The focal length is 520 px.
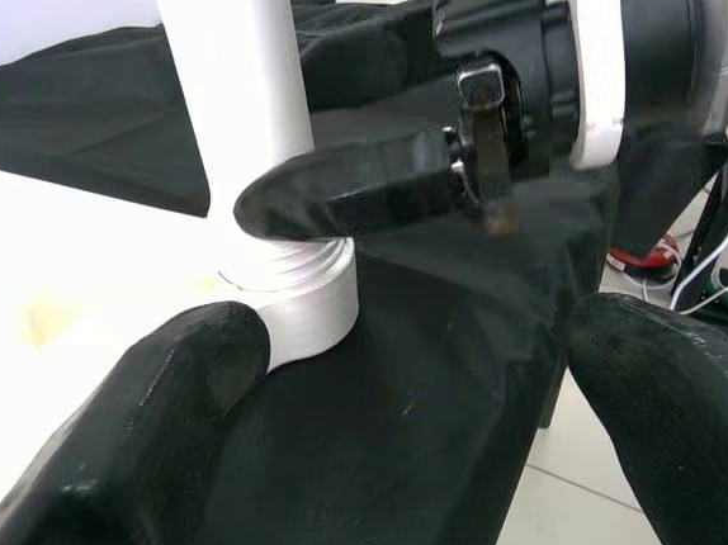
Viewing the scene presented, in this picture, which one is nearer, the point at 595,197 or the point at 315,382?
the point at 315,382

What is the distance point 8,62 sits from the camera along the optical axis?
20.85 inches

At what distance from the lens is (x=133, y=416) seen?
0.201 ft

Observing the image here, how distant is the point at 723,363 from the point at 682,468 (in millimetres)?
15

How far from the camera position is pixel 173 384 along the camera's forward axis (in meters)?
0.068

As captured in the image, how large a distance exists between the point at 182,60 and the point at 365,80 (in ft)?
0.223

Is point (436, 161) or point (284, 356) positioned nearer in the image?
point (436, 161)

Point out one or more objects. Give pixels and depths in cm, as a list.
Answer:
- socket collar [297,304]: 18.9 cm

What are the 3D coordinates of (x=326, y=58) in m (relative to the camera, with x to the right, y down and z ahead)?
(-0.014, -0.079, 0.192)

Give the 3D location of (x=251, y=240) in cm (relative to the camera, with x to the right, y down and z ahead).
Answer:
(-3.9, -1.1, 18.0)

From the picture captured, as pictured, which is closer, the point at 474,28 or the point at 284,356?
the point at 474,28

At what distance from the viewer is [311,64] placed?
0.193 meters

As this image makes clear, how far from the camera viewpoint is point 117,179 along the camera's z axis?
1.098 ft

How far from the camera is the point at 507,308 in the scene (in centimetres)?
22.0

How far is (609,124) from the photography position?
0.422 ft

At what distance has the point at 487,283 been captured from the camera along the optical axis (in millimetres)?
233

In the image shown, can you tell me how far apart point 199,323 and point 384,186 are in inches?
2.92

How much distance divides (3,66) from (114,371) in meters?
0.596
